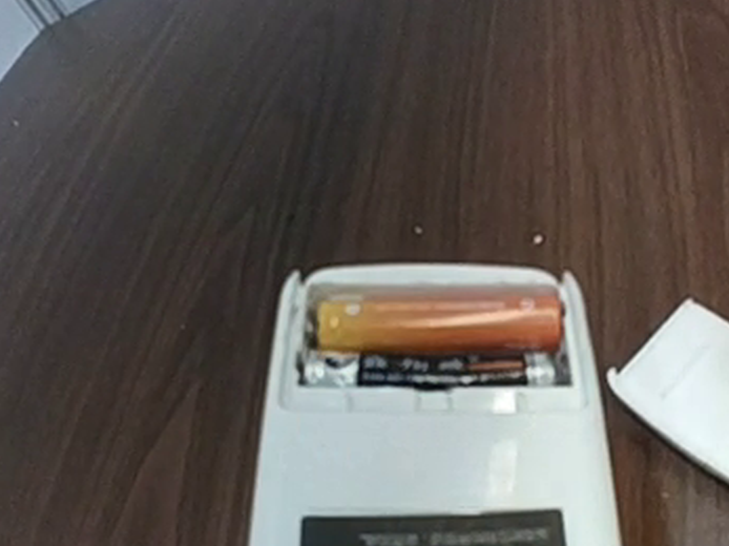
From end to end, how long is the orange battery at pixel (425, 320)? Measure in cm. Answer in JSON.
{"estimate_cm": 4.2}
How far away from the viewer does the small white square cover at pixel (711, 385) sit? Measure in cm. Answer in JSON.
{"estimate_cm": 15.9}
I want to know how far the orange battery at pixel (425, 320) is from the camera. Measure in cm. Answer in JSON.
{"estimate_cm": 11.9}
